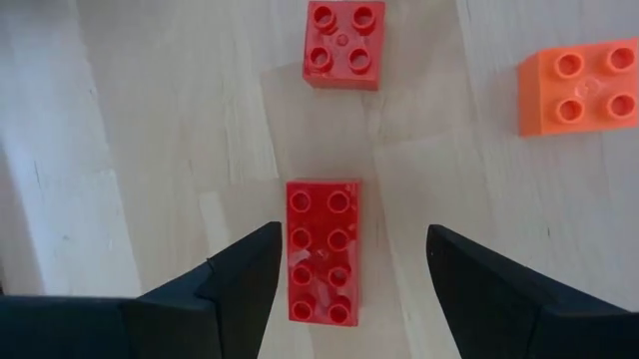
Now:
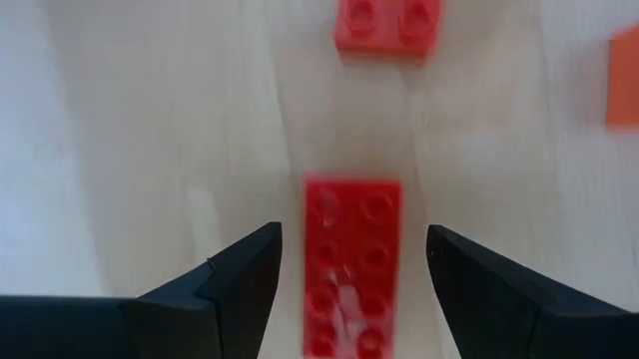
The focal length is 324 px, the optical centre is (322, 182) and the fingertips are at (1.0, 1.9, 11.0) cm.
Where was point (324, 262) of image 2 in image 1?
[302, 247]
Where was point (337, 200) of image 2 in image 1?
[310, 198]
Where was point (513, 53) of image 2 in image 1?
[445, 77]
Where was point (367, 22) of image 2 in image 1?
[325, 60]
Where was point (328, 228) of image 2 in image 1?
[304, 222]
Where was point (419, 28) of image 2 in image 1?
[366, 63]
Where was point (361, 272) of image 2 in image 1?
[331, 254]
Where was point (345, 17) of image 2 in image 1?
[308, 58]
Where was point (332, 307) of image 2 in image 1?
[310, 281]
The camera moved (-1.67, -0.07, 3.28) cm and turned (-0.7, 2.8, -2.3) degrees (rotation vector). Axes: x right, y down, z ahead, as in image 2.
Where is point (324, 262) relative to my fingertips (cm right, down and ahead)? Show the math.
Same point in image 1: (302, 247)
Lens distortion: small
Without the rotation = (302, 247) rotated by (0.7, -2.8, 2.3) degrees = (284, 242)
Shift in x = 284 − 324 = -40 px
Pixels from centre = 284 − 322 = -38 px
Depth = (focal length × move right − pixels from centre × move ahead) / shift = (324 × (-1.67) − (-38) × 3.28) / (-40) = (-541.08 − (-124.64)) / (-40) = -416.44 / (-40) = 10.4 cm
Right of the camera = (x − centre x) × depth / focal length = (324 − 322) × 10.4 / 324 = 0.1 cm
Down from the camera = (y − centre y) × depth / focal length = (262 − 182) × 10.4 / 324 = 2.6 cm
Offset = (right, down, depth) − fingertips = (0.1, 2.6, 10.4) − (1.0, 1.9, 11.0) = (-0.9, 0.7, -0.6) cm
Is that point where the fingertips would close? yes
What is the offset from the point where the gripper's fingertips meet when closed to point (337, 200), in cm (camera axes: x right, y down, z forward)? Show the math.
Same point in image 1: (310, 198)
Lens distortion: small
Without the rotation = (310, 198) rotated by (0.7, -2.8, 2.3) degrees = (294, 193)
Shift in x = 294 − 337 = -43 px
Pixels from centre = 294 − 322 = -28 px
Depth = (focal length × move right − pixels from centre × move ahead) / shift = (324 × (-1.67) − (-28) × 3.28) / (-43) = (-541.08 − (-91.84)) / (-43) = -449.24 / (-43) = 10.4 cm
Right of the camera = (x − centre x) × depth / focal length = (337 − 322) × 10.4 / 324 = 0.5 cm
Down from the camera = (y − centre y) × depth / focal length = (200 − 182) × 10.4 / 324 = 0.6 cm
Offset = (right, down, depth) − fingertips = (0.5, 0.6, 10.4) − (1.0, 1.9, 11.0) = (-0.5, -1.3, -0.6) cm
Is that point where the fingertips would close? maybe
